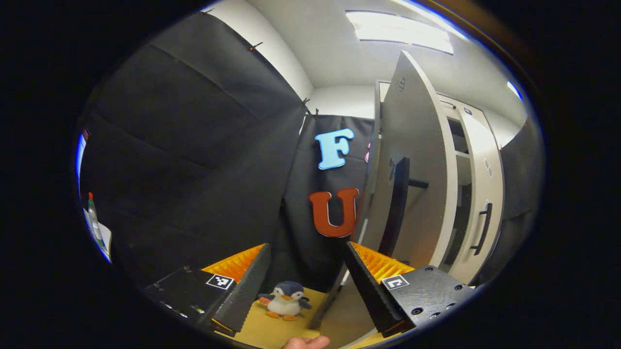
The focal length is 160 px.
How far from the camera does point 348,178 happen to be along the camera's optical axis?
1064 mm

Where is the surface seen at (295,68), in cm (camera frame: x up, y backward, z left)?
(162.6, -156.4, 23.7)

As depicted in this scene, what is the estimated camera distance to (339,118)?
1.29 metres

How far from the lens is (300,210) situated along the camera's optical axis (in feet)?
3.36

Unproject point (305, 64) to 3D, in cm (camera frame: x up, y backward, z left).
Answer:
(180.0, -164.0, 11.1)

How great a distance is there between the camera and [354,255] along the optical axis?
118 millimetres

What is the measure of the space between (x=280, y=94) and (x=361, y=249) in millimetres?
1026

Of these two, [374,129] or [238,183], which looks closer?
[374,129]

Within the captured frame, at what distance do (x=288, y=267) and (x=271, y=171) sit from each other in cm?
76.3

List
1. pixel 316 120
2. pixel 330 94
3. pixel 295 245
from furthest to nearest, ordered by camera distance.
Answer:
1. pixel 330 94
2. pixel 316 120
3. pixel 295 245

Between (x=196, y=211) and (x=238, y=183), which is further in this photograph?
(x=238, y=183)

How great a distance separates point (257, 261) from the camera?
105 mm

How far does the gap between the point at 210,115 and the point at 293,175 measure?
728mm

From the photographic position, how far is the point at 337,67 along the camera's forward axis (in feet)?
5.33

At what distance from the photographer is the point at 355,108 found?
5.926 ft

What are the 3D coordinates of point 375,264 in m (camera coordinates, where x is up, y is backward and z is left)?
(-0.076, -0.097, -0.048)

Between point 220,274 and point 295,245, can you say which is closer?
point 220,274

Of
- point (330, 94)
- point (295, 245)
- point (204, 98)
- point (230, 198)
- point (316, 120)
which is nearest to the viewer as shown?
point (204, 98)

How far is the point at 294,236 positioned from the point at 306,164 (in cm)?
58.3

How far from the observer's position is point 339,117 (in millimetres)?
1302

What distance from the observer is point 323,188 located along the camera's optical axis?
1074 mm

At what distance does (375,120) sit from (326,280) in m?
1.09

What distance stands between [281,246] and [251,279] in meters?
1.01
